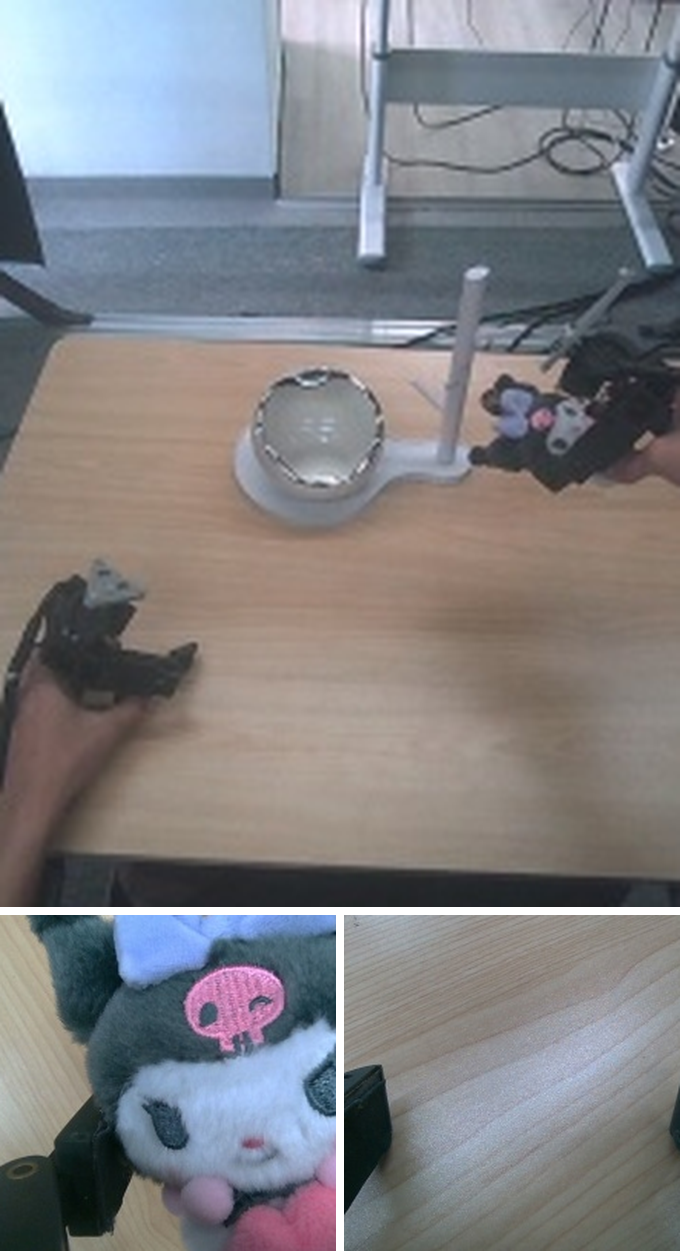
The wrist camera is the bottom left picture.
the point at (54, 1098) or the point at (252, 1182) nearer to camera
Tell me briefly.
The point at (252, 1182).
How far does the small plush toy @ (244, 1106) lie from the point of view of this shot? Tell me briefly.
Estimated at 64 mm.
What depth would a depth sensor at the camera report for the point at (281, 1135)? Tell me briefly.
65 mm from the camera.
Report the depth value at the point at (218, 940). Tell me briefly.
About 63 mm from the camera.
Give the depth of the point at (278, 975) relative to the camera. Tell me briefly.
Estimated at 60 mm.
